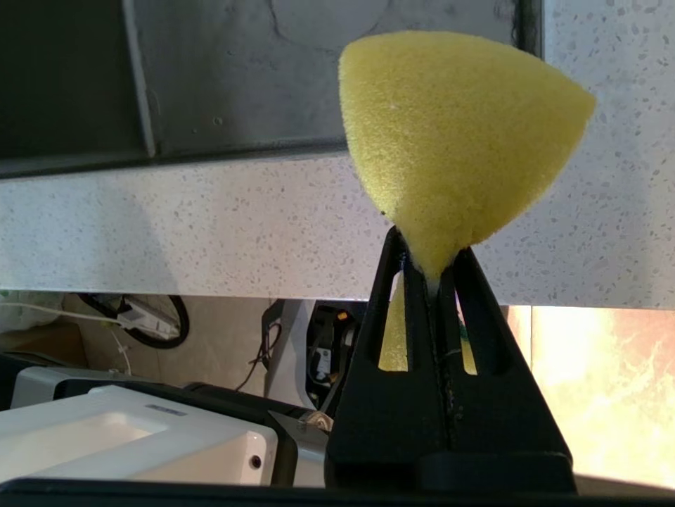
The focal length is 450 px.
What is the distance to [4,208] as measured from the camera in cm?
45.2

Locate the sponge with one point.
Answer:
(458, 133)

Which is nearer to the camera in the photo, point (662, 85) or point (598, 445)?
point (662, 85)

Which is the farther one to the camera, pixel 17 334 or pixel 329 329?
pixel 17 334

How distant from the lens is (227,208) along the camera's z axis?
0.36 metres

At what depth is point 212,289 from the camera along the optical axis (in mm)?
382

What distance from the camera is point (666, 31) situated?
0.23 meters

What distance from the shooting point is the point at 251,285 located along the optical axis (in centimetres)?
36.6

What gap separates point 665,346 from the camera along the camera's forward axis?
1.06 meters

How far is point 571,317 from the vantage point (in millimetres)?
1140

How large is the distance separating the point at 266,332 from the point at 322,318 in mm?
162

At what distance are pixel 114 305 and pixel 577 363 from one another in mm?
1486

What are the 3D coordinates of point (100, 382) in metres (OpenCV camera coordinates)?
(-0.246, 0.134, 0.494)

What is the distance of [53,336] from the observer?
1712 millimetres

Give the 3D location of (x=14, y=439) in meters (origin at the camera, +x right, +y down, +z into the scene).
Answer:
(-0.222, 0.129, 0.333)

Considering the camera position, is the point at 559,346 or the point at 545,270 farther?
the point at 559,346

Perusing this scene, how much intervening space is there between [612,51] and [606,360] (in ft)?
3.62

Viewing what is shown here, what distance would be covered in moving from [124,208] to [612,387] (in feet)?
3.97
